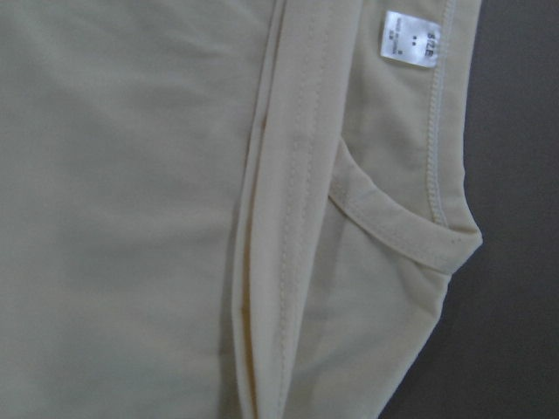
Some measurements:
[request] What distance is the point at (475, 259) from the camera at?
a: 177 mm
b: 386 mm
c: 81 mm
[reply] a
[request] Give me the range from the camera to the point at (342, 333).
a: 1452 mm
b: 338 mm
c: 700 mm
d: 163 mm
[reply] d
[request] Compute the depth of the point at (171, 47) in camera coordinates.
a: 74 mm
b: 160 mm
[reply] b
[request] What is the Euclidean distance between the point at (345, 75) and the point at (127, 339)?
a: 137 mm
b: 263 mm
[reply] a
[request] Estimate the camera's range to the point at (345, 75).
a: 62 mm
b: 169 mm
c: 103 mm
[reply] b
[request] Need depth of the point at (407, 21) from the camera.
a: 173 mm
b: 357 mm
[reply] a
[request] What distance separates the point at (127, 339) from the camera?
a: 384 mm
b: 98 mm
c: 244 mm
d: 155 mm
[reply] d
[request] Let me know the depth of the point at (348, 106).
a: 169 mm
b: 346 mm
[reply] a
